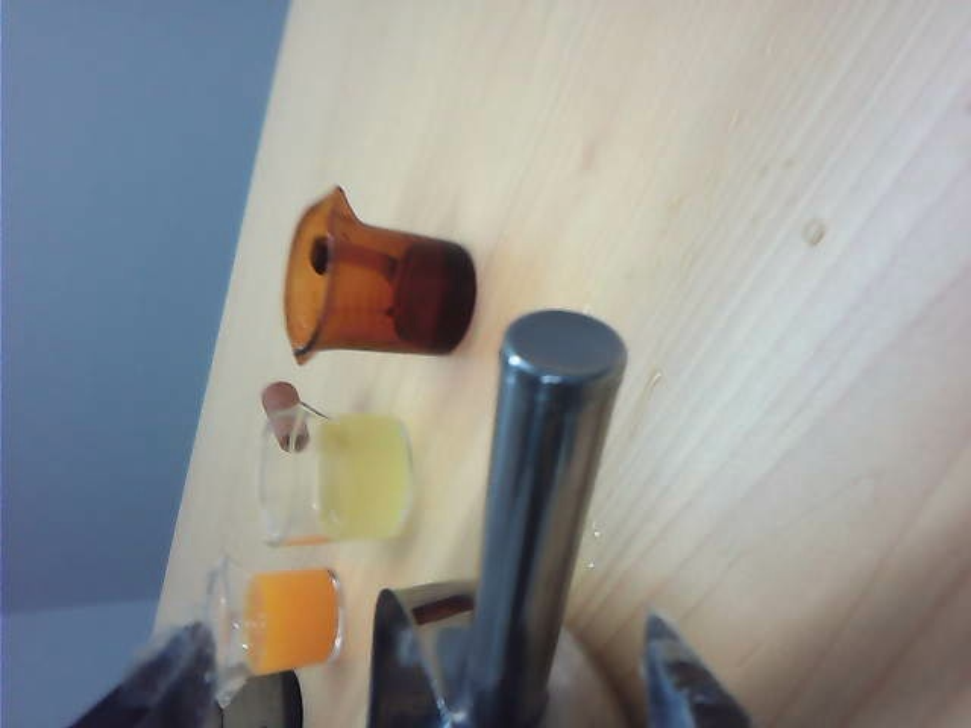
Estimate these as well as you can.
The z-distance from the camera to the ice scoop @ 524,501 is 4.2 in.
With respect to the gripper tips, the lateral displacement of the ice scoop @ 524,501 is 0.5 in to the right.
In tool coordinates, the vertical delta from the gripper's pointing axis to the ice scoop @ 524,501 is 0.3 in up.
